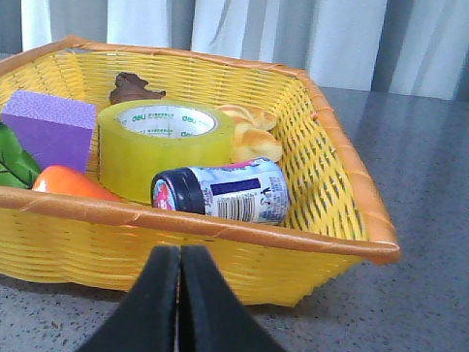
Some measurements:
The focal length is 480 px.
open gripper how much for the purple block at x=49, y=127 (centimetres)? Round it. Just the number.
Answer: 5
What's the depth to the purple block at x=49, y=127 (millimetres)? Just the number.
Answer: 319
